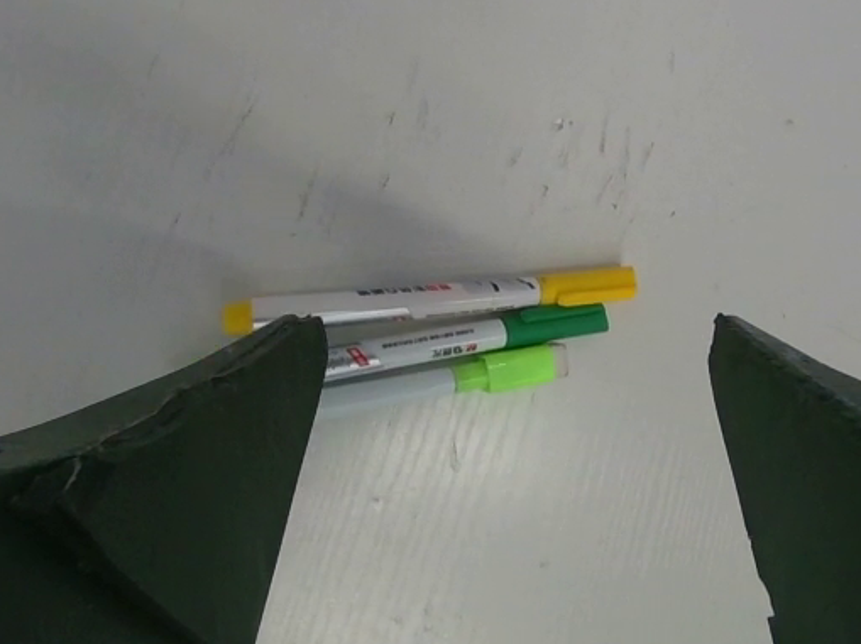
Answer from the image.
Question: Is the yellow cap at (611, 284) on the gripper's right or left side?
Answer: right

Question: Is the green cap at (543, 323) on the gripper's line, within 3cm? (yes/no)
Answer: no

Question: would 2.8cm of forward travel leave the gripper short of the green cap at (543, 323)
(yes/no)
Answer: yes

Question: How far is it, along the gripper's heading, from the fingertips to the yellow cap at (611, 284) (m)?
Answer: 0.063m

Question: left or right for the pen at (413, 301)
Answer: left

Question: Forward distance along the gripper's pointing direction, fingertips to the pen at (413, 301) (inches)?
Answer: 1.7in

